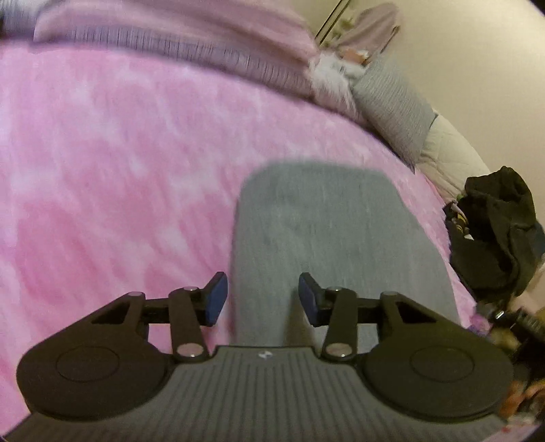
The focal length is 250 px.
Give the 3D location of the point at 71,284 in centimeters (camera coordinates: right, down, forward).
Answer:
(-14.0, 5.0, 13.7)

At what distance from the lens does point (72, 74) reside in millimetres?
313

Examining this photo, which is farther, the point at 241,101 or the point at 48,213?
the point at 241,101

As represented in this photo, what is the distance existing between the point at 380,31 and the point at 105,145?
1983 mm

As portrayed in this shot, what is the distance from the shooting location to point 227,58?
570 mm

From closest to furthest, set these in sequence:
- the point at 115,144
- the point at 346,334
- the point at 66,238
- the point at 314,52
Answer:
the point at 346,334
the point at 66,238
the point at 115,144
the point at 314,52

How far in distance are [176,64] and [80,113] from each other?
35.0cm

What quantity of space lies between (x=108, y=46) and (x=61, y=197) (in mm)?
502

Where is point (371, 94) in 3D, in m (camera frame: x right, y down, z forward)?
(0.390, -0.452, 0.812)

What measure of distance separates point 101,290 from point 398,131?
1.025m

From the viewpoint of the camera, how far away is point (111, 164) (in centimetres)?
24.3

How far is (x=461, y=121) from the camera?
3.264 ft

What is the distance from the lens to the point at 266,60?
60.7cm

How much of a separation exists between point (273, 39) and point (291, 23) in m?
0.074

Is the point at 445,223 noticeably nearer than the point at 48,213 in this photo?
No

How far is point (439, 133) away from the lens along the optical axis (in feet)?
3.102

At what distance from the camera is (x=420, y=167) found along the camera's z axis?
3.257 feet

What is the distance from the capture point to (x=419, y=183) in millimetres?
858

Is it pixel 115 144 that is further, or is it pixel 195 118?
pixel 195 118

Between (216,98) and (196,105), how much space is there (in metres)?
0.079

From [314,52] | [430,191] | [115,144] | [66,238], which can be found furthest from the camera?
[430,191]

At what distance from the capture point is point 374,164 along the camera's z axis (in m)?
0.695

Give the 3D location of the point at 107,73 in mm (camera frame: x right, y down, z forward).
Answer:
(-310, -279, 366)
